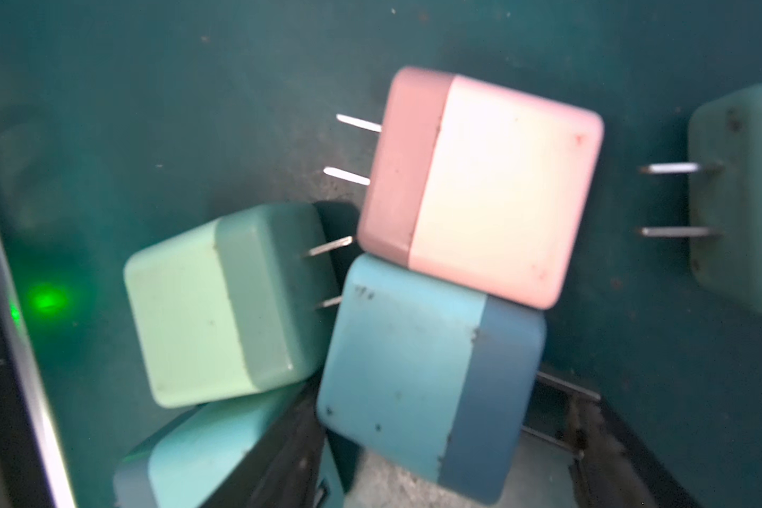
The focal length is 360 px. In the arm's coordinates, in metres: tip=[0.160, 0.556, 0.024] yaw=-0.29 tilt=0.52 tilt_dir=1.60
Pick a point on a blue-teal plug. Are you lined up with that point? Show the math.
Blue-teal plug: at (421, 372)
Spot straight below the gripper: (453, 413)
Error right in the image ≈ -0.004 m
Error up in the image ≈ 0.018 m
Image right, in the arm's axes = (cos(yaw), sin(yaw)) = (cos(-0.29), sin(-0.29)) = (0.958, -0.286)
Image up, in the arm's axes = (-sin(yaw), cos(yaw)) = (0.286, 0.958)
Move = error right · image right + error up · image up = -0.004 · (0.958, -0.286) + 0.018 · (0.286, 0.958) = (0.001, 0.018) m
Target = tip + move = (0.160, 0.556) + (0.001, 0.018) = (0.161, 0.574) m
Length of the move = √(0.001² + 0.018²) = 0.018 m
Lined up (within 0.02 m)? 0.018 < 0.02, so yes
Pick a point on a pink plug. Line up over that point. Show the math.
Pink plug: at (488, 190)
Spot straight below the gripper: (453, 413)
Error right in the image ≈ 0.009 m
Error up in the image ≈ 0.054 m
Image right, in the arm's axes = (cos(yaw), sin(yaw)) = (cos(-0.29), sin(-0.29)) = (0.958, -0.286)
Image up, in the arm's axes = (-sin(yaw), cos(yaw)) = (0.286, 0.958)
Move = error right · image right + error up · image up = 0.009 · (0.958, -0.286) + 0.054 · (0.286, 0.958) = (0.024, 0.049) m
Target = tip + move = (0.160, 0.556) + (0.024, 0.049) = (0.184, 0.605) m
Length of the move = √(0.024² + 0.049²) = 0.055 m
Lined up already (within 0.02 m)? 0.055 ≥ 0.02, so no
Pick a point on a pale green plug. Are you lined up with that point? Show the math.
Pale green plug: at (214, 305)
Spot straight below the gripper: (453, 413)
Error right in the image ≈ -0.059 m
Error up in the image ≈ 0.027 m
Image right, in the arm's axes = (cos(yaw), sin(yaw)) = (cos(-0.29), sin(-0.29)) = (0.958, -0.286)
Image up, in the arm's axes = (-sin(yaw), cos(yaw)) = (0.286, 0.958)
Move = error right · image right + error up · image up = -0.059 · (0.958, -0.286) + 0.027 · (0.286, 0.958) = (-0.049, 0.043) m
Target = tip + move = (0.160, 0.556) + (-0.049, 0.043) = (0.111, 0.599) m
Length of the move = √((-0.049)² + 0.043²) = 0.065 m
Lined up (within 0.02 m)? 0.065 ≥ 0.02, so no
